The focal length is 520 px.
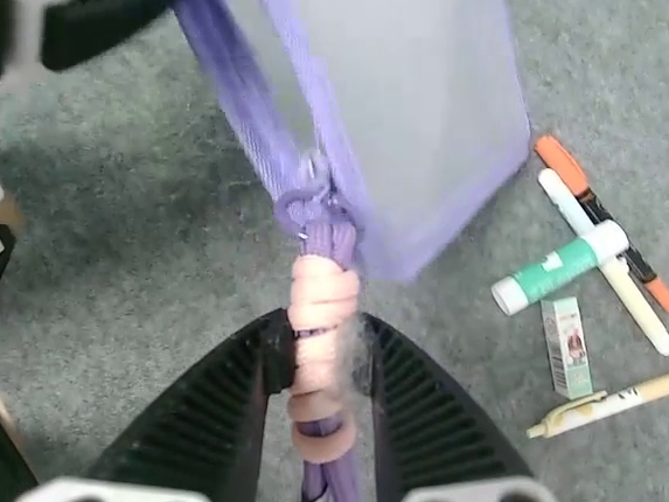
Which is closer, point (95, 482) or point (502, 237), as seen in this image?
point (95, 482)

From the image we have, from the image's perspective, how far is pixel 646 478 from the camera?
0.321m

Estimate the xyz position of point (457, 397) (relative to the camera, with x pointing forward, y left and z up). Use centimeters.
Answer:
(10.0, -2.3, -2.8)

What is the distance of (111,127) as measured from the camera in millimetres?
284

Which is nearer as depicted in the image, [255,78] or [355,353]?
[355,353]

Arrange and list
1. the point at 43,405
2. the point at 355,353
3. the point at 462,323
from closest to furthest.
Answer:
the point at 355,353 → the point at 43,405 → the point at 462,323

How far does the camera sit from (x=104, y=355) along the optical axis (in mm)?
278

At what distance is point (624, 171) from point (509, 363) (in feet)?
0.473

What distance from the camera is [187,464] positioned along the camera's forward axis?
84 millimetres

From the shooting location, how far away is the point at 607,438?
31.8 cm

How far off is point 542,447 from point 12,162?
1.087 ft

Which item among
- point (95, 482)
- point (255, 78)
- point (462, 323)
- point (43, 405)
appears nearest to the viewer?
point (95, 482)

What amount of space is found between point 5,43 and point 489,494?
0.435 ft

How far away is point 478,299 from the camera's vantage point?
0.310 metres

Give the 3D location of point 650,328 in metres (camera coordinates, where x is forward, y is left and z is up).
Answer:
(0.320, -0.196, -0.048)

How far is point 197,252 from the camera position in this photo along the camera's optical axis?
287 millimetres

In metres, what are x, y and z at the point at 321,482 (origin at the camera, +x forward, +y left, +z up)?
(0.139, 0.003, -0.061)

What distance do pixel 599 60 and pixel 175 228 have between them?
28.2cm

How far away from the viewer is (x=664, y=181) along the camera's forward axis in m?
0.333

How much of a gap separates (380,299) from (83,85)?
0.196m

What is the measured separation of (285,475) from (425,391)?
0.211 meters

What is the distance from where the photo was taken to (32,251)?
27.4cm
